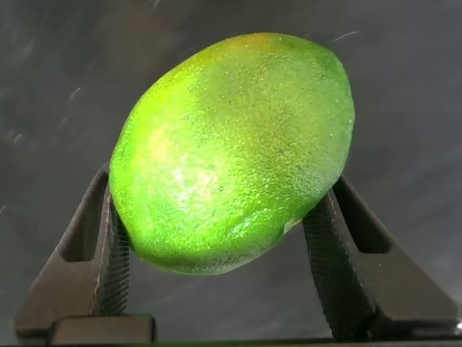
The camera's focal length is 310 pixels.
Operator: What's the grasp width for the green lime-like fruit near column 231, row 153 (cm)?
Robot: 5.4 cm, roughly.
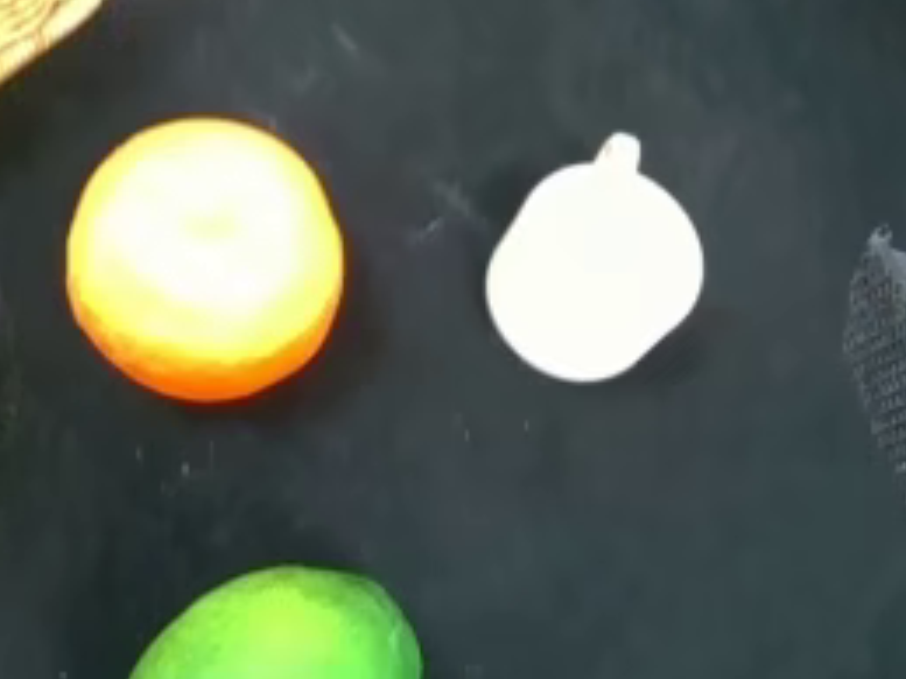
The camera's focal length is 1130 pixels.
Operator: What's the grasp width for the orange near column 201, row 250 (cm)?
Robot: 7.0 cm, roughly.
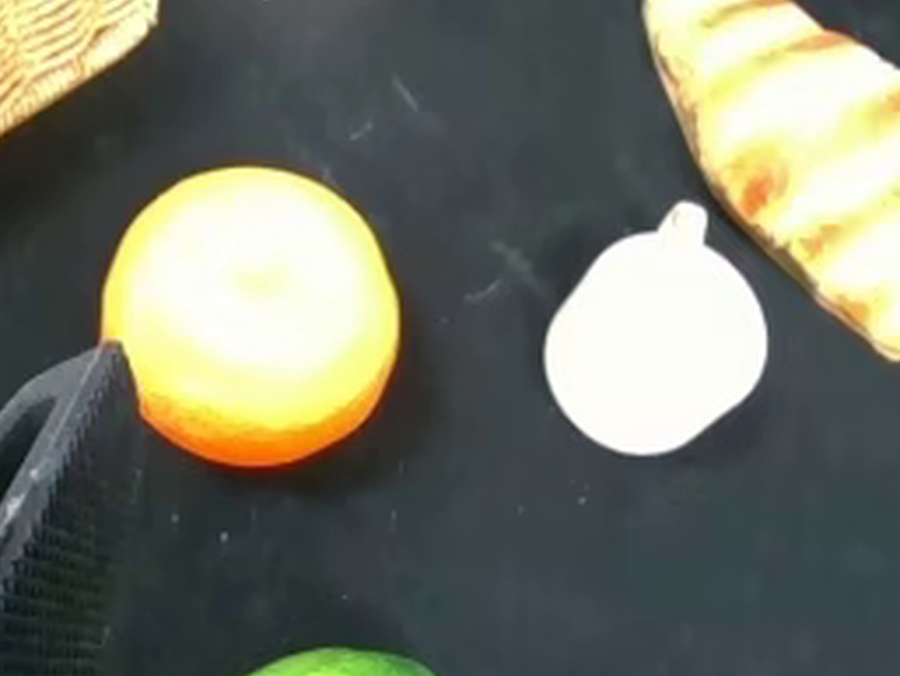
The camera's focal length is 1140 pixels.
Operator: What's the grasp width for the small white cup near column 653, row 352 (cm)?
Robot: 6.1 cm, roughly.
